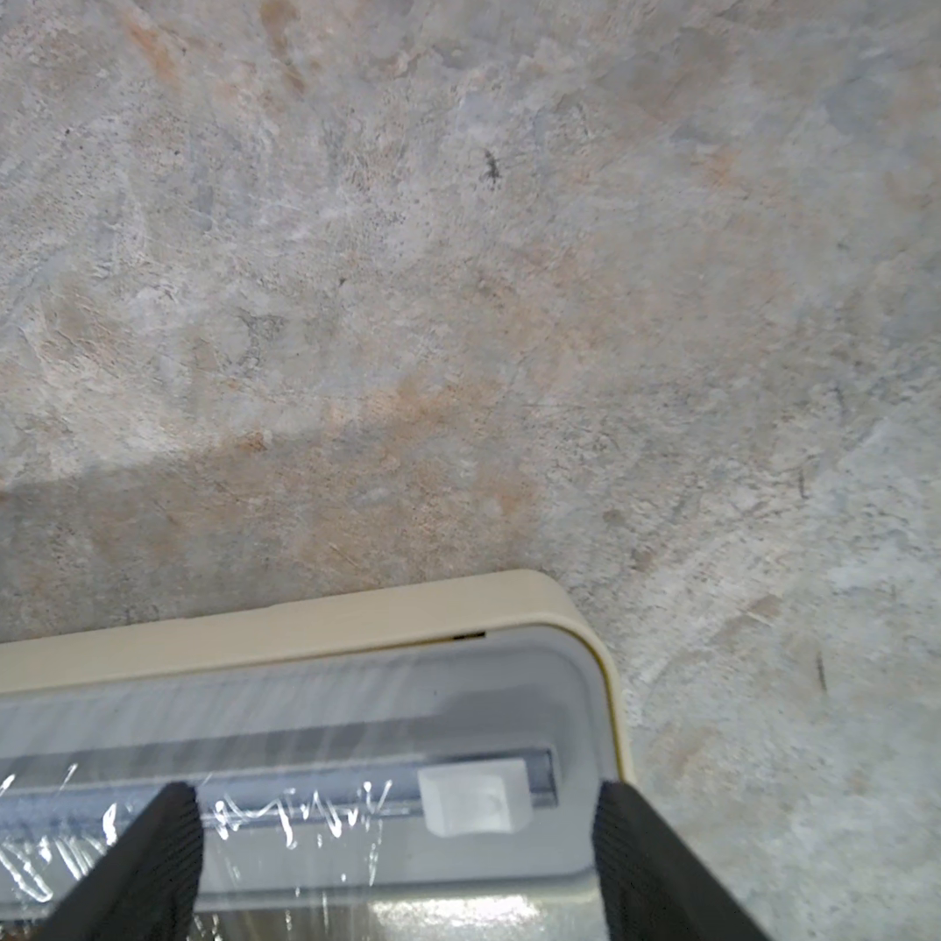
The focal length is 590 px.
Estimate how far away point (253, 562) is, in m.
0.189
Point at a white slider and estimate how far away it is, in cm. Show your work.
Location: (468, 799)
Endpoints: (421, 803), (530, 794)
Size in the image = sqrt((530 - 421)^2 + (803 - 794)^2) = 109 px
Actual size: about 2.1 cm
Distance from the camera = focal length * actual size / size in the image = 590 * 2.1 / 109 = 11.4 cm
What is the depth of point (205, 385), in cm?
19.1
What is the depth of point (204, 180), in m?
0.191
